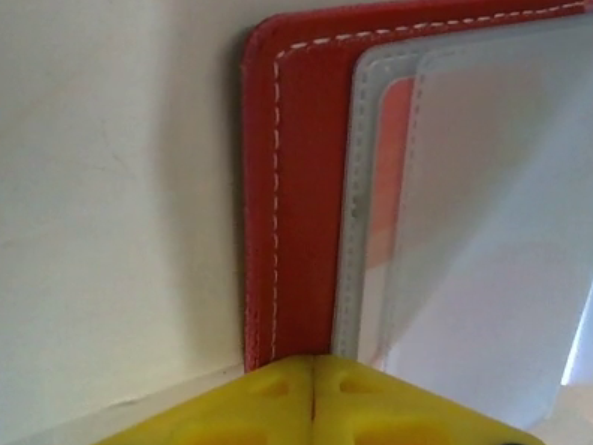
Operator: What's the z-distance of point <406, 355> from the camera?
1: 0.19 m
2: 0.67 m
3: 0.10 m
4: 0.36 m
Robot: 3
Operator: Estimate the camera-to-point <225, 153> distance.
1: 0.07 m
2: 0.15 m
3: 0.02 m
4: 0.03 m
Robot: 1
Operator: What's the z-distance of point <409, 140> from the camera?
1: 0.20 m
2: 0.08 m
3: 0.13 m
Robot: 2
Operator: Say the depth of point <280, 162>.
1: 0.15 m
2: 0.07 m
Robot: 2
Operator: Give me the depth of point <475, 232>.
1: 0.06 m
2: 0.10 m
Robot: 2
